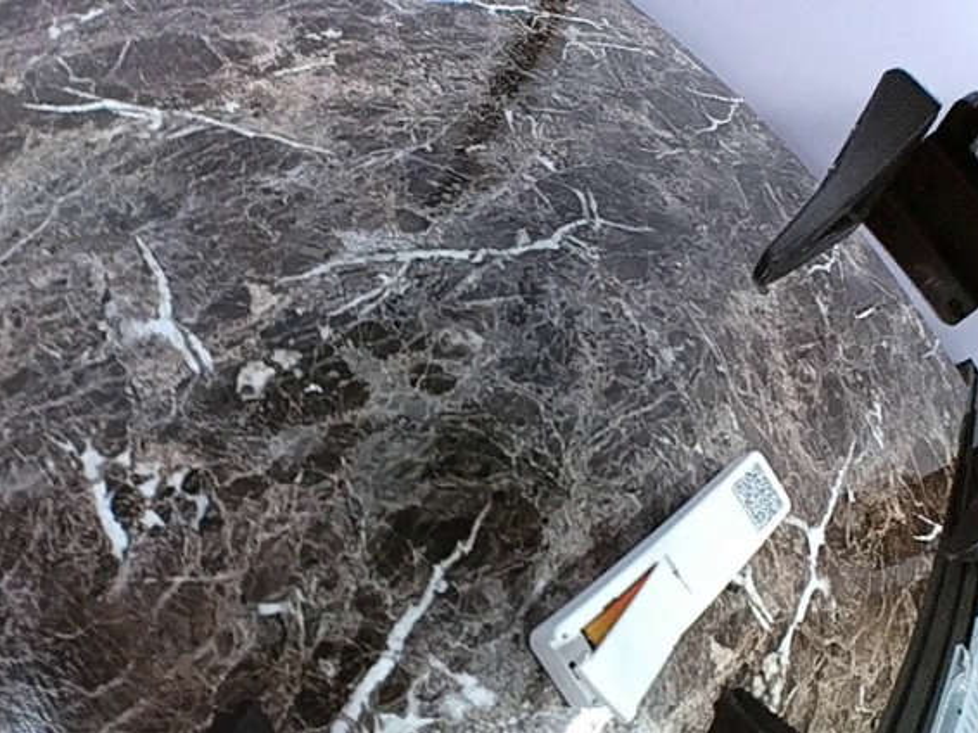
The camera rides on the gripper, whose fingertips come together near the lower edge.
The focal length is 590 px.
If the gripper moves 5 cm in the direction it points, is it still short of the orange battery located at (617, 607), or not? yes
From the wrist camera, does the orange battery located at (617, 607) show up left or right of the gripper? right
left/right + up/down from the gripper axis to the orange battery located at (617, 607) 4.5 cm to the right, 5.5 cm down
